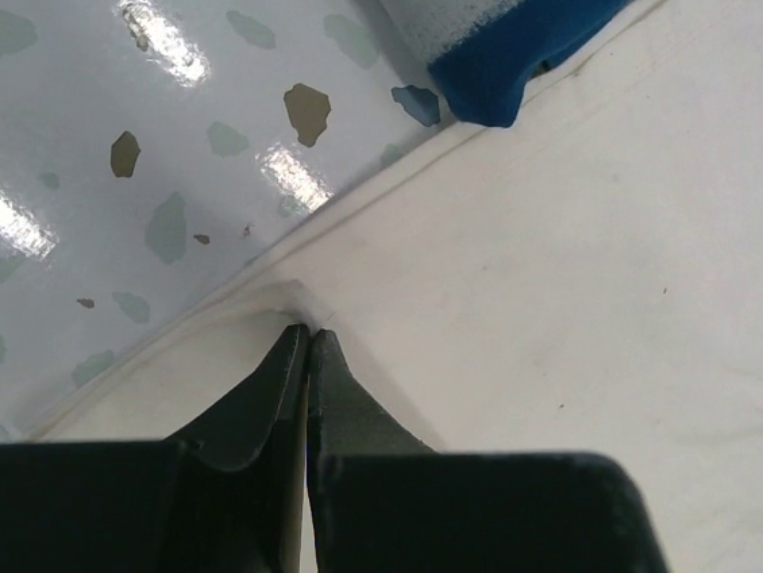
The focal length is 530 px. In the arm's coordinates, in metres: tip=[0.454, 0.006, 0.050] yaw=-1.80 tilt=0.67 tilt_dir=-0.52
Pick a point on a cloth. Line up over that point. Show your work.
Cloth: at (488, 2)
Spot straight below the gripper: (290, 302)
Offset right in the picture ≈ 0.046 m
Offset up in the picture ≈ 0.091 m
Picture right, in the arm's axes = (cos(yaw), sin(yaw)) = (cos(-1.80), sin(-1.80)) = (-0.227, -0.974)
Picture up, in the arm's axes = (-sin(yaw), cos(yaw)) = (0.974, -0.227)
Move = offset right × picture right + offset up × picture up = 0.046 × (-0.227, -0.974) + 0.091 × (0.974, -0.227) = (0.078, -0.065) m
Target = tip + move = (0.454, 0.006) + (0.078, -0.065) = (0.532, -0.059) m
Distance to move = √(0.078² + (-0.065)²) = 0.102 m
Lined up before the move (within 0.02 m)? 0.102 ≥ 0.02, so no
